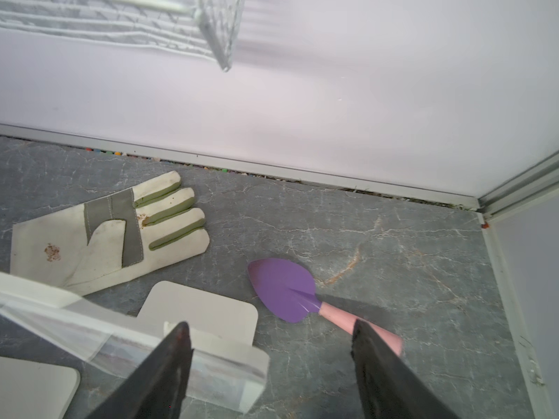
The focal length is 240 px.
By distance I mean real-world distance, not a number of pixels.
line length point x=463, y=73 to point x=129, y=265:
46.5 cm
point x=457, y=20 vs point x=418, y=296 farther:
point x=418, y=296
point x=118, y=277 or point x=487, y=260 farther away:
point x=487, y=260
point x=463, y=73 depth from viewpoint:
26.1 cm
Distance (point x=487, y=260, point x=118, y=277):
56.0 cm
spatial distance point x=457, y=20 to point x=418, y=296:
31.7 cm
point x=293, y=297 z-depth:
32.5 cm
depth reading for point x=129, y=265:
32.1 cm
